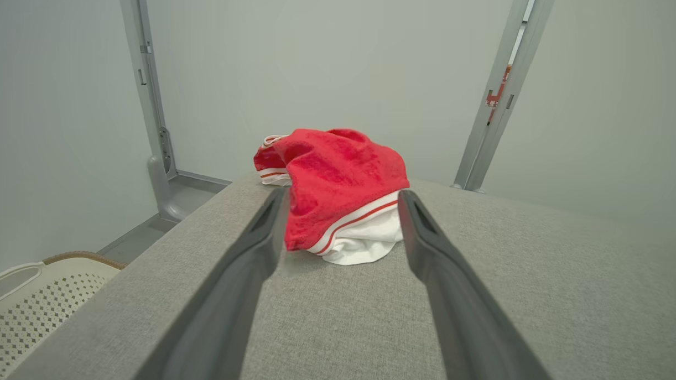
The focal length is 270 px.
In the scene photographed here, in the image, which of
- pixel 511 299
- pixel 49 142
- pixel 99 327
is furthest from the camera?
pixel 49 142

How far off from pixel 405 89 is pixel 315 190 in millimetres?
537

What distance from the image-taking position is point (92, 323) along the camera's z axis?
217mm

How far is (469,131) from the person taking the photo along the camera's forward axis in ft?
2.304

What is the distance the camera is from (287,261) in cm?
28.2

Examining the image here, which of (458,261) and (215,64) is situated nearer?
(458,261)

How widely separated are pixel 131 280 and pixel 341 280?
204 mm

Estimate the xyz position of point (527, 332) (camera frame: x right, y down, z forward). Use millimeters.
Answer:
(164, 123, 232)

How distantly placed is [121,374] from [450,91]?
0.758m

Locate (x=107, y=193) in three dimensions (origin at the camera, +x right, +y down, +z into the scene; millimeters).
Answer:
(-532, 8, 602)

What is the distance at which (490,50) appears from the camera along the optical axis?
24.09 inches

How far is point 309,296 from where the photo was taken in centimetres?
24.9

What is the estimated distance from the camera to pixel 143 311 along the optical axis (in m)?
0.228

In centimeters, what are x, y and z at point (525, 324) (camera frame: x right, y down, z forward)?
(16.7, 12.0, 23.9)

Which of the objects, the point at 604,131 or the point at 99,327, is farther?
the point at 604,131

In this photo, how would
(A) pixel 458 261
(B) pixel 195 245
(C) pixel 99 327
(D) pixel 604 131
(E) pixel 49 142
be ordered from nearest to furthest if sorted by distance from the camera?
(A) pixel 458 261 < (C) pixel 99 327 < (B) pixel 195 245 < (E) pixel 49 142 < (D) pixel 604 131

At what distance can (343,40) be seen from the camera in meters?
0.678

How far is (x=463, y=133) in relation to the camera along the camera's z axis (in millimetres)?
709

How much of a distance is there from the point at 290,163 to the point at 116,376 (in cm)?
22.3

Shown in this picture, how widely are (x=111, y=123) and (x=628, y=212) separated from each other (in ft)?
4.227

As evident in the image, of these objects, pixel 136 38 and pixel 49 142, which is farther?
pixel 136 38

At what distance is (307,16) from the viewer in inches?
26.50

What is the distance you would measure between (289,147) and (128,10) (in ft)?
1.883
